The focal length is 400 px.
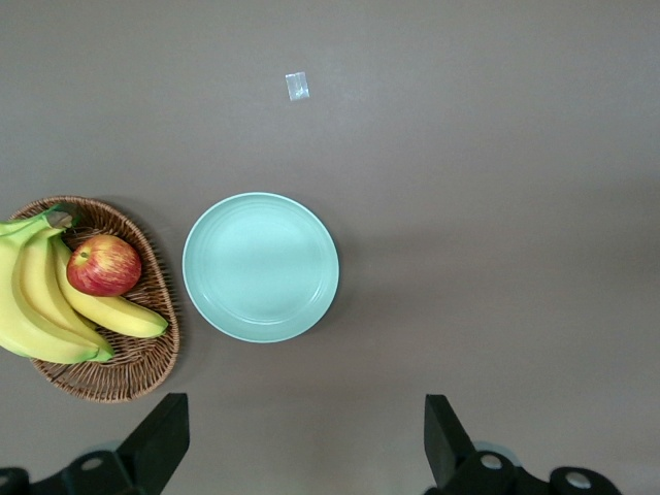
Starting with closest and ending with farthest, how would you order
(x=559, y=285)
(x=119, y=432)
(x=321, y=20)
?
(x=321, y=20)
(x=559, y=285)
(x=119, y=432)

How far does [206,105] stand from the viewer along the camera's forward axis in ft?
1.60

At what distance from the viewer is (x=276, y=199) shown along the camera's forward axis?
498mm

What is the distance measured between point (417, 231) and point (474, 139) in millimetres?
134

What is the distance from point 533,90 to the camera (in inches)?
19.05

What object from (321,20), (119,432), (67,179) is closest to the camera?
(321,20)

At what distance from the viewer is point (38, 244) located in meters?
0.45

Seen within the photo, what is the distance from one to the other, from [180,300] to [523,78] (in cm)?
52.1

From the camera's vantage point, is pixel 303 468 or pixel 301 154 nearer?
pixel 301 154

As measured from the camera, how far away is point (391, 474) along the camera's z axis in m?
0.60

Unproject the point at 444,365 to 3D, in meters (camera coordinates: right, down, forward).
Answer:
(0.158, 0.161, 0.564)

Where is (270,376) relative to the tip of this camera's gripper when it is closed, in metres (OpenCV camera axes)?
(-0.079, 0.116, 0.404)

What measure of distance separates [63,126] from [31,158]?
0.197ft

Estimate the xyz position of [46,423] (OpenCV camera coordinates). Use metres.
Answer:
(-0.422, 0.252, 0.584)

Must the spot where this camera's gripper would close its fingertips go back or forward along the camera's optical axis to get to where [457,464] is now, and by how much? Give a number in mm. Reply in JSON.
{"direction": "back", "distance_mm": 52}

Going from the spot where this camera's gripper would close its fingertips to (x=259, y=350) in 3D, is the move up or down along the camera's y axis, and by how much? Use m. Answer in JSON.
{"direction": "down", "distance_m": 0.075}

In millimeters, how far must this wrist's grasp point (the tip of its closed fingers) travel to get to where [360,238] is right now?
372

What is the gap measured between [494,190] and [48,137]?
56.6 cm

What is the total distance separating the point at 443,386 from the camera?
571mm

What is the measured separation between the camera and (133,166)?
503 millimetres

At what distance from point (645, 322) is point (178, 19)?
722mm

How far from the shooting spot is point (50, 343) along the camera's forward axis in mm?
444

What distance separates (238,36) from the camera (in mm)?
470

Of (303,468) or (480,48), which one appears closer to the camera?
(480,48)

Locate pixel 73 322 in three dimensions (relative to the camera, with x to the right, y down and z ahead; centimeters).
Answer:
(-31.5, 8.5, 48.1)

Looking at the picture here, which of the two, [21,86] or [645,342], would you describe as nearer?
[21,86]

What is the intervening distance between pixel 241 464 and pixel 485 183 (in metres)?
0.54
